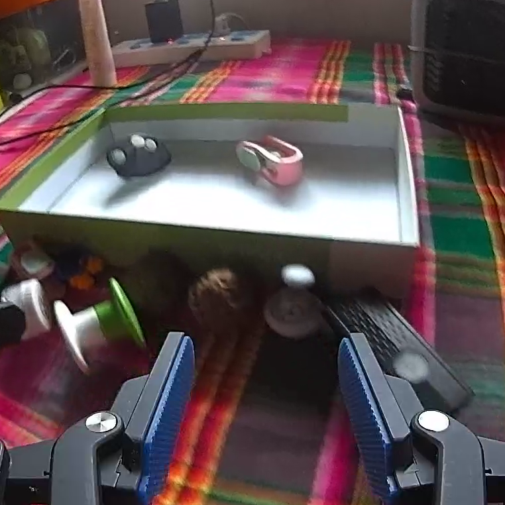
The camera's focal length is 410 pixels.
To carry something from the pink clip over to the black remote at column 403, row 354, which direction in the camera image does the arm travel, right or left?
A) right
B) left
A
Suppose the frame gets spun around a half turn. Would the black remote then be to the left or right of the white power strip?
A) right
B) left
B
